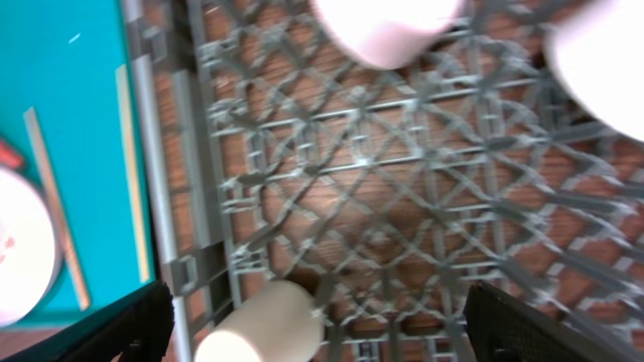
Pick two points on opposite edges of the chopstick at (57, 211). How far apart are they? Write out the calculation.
Actual size ≈ 24.4 cm
Endpoints: (28, 110), (85, 308)
Size in the image = √((85 - 28)² + (308 - 110)²) = 206 px
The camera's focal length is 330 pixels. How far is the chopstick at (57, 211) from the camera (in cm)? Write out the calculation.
Depth = focal length × actual size / size in the image = 330 × 24.4 / 206 = 39.1 cm
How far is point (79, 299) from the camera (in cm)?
38.1
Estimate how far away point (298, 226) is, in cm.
33.4
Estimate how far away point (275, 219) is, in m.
0.34
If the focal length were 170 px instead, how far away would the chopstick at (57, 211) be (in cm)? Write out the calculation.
Depth = focal length × actual size / size in the image = 170 × 24.4 / 206 = 20.1 cm
